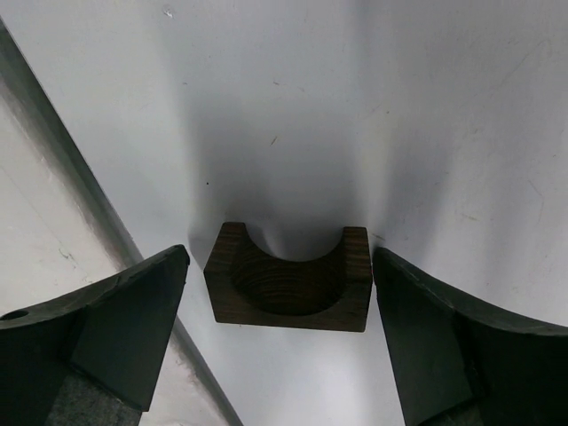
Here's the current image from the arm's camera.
<question>Does pixel [191, 361] or pixel [516, 138] sit farther from the camera?</question>
<answer>Pixel [191, 361].</answer>
<question>How far from the camera would you say pixel [153, 270] is?</question>
<answer>~116 millimetres.</answer>
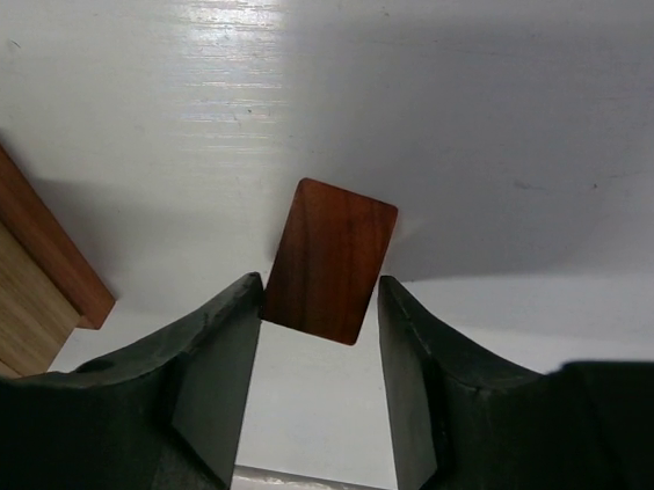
<question>Does pixel [97, 167] or pixel [596, 23] sit farther from the camera?</question>
<answer>Pixel [97, 167].</answer>
<question>How far from the camera would you say pixel [532, 178] is?</question>
<answer>~114 millimetres.</answer>
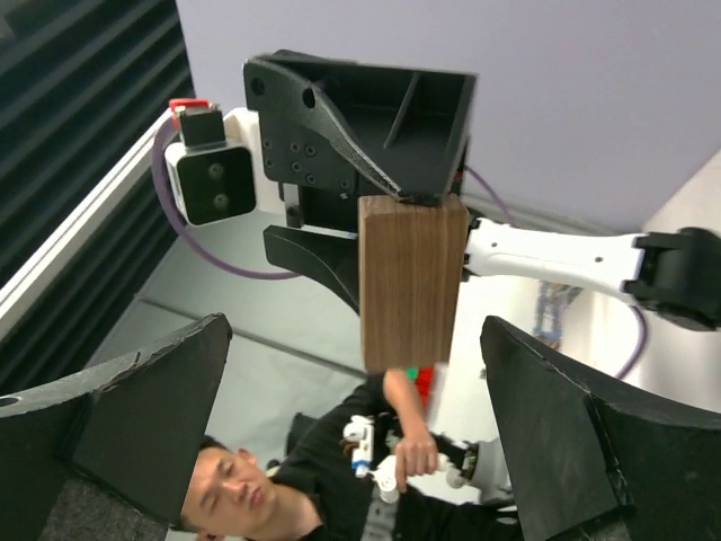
<question>Does pixel [534, 461] or pixel [548, 109] sit farther from the camera?</question>
<answer>Pixel [548, 109].</answer>
<question>How far from the camera would you say pixel [639, 168] is?</question>
<answer>~682 millimetres.</answer>
